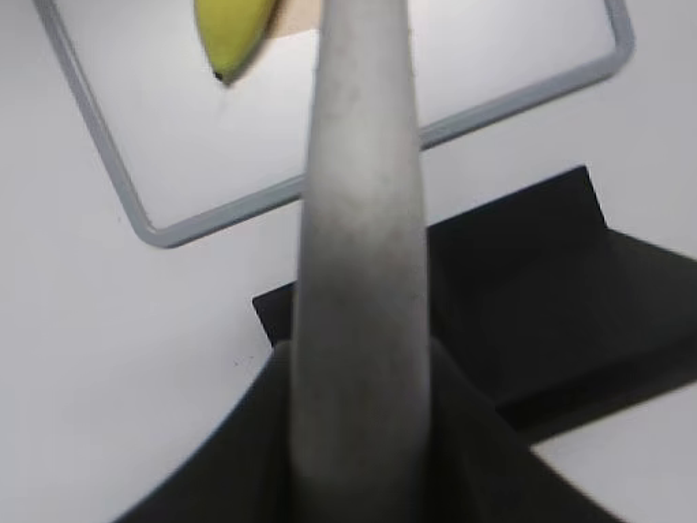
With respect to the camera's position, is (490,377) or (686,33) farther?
(686,33)

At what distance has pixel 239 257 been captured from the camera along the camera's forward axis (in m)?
0.30

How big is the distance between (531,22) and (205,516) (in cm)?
25.1

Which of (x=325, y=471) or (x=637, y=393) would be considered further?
(x=637, y=393)

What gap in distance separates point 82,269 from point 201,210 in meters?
0.06

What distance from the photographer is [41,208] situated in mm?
299

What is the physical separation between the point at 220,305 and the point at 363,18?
0.759 feet

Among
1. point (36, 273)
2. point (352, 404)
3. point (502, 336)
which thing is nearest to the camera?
point (352, 404)

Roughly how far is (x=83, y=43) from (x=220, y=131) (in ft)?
0.21

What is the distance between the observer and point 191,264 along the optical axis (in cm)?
30.2

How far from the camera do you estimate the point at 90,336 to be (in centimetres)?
31.1

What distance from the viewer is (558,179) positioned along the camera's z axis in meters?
0.29

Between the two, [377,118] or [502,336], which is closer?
[377,118]

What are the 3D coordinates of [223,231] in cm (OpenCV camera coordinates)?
(-5.6, -1.3, 29.9)

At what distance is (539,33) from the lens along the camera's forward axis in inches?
10.66

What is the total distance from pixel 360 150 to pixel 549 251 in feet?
0.73

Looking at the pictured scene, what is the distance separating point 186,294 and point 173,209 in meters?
0.04

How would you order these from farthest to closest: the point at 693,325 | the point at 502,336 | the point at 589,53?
the point at 589,53
the point at 502,336
the point at 693,325

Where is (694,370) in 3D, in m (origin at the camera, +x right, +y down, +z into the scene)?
(0.094, 0.030, 0.181)

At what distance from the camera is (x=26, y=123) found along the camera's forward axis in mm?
292

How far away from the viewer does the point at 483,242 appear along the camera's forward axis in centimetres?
29.3

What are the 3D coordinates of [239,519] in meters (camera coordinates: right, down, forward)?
(-0.011, 0.026, 0.070)

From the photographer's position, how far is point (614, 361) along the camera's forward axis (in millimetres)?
179
